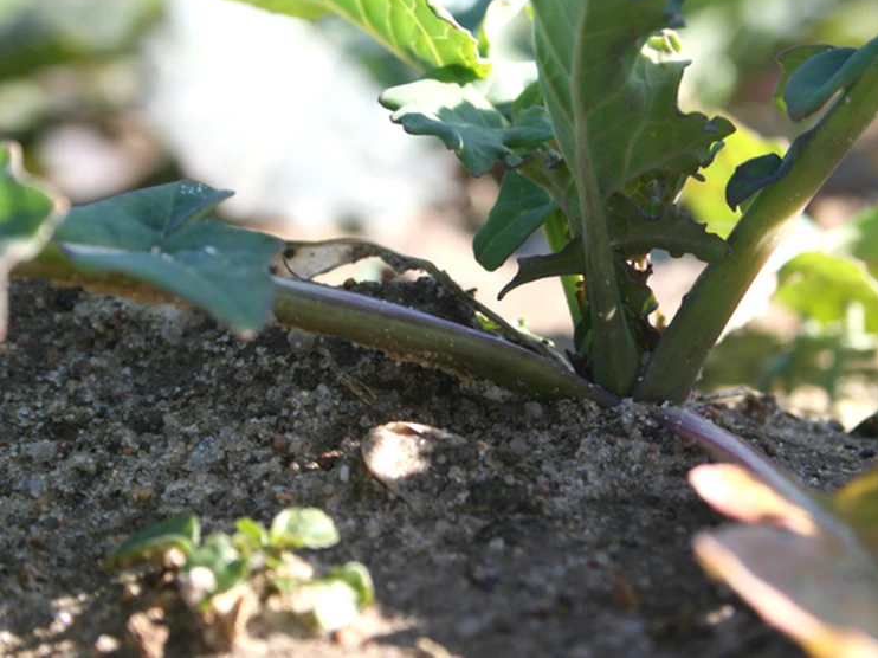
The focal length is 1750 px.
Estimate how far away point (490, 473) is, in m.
0.230
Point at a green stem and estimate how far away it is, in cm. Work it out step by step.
Pixel: (372, 329)
Edges: (21, 263), (618, 400)
Span in the image = √((618 - 21)² + (400 - 263)²) = 613 px
Physical span ≈ 8.4 cm
Distance from the camera = focal length × physical span / span in the image = 1750 × 8.4 / 613 = 24.0 cm
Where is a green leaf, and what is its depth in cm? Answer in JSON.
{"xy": [608, 110], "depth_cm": 23.2}
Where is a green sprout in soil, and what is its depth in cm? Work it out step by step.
Pixel: (253, 569)
Edges: (114, 550), (372, 586)
Span in the image = √((372 - 114)² + (586 - 550)²) = 260 px
Physical span ≈ 3.0 cm
Distance from the camera = focal length × physical span / span in the image = 1750 × 3.0 / 260 = 20.2 cm
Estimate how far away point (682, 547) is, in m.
0.216
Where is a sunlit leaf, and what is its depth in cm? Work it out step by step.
Pixel: (175, 249)
Edges: (71, 213), (272, 286)
Span in the image = √((272 - 71)² + (286 - 213)²) = 214 px
Physical span ≈ 2.6 cm
Distance from the camera = focal length × physical span / span in the image = 1750 × 2.6 / 214 = 21.3 cm
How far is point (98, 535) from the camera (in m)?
0.226
